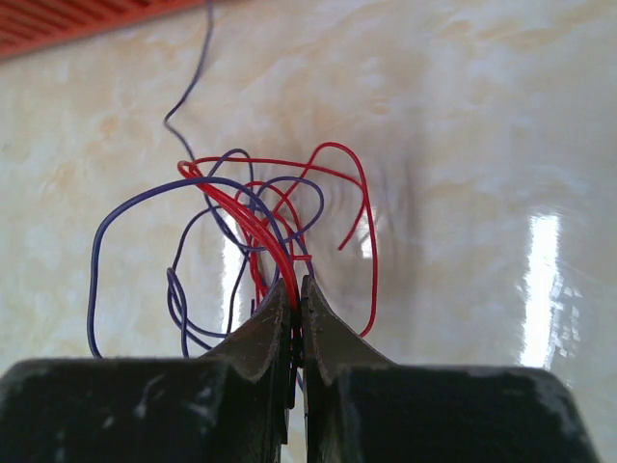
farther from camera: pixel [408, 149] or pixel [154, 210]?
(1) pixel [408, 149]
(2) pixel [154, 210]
2
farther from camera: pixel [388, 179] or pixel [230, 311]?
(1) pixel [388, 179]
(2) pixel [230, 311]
2
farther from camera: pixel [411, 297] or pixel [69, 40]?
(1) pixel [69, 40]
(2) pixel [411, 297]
1
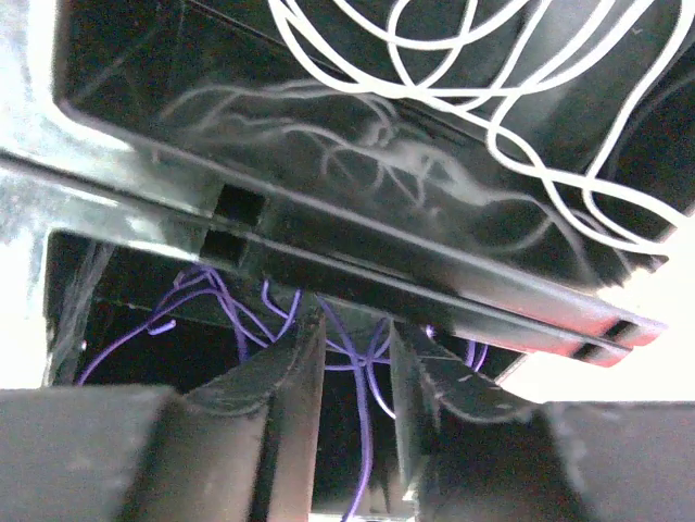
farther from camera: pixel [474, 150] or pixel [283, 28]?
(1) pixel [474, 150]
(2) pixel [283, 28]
1
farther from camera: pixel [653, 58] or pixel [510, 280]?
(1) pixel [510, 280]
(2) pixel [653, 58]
2
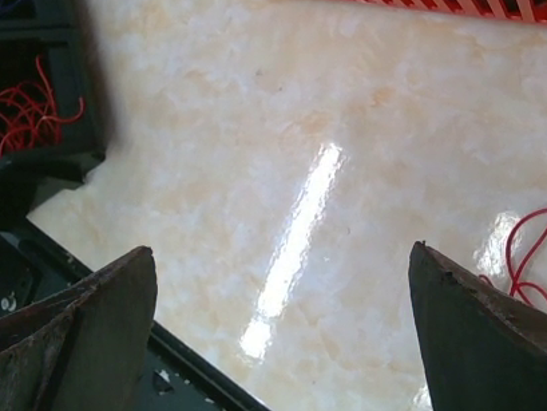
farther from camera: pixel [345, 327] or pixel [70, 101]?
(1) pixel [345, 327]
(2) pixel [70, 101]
2
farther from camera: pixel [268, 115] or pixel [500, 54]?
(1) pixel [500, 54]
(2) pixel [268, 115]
2
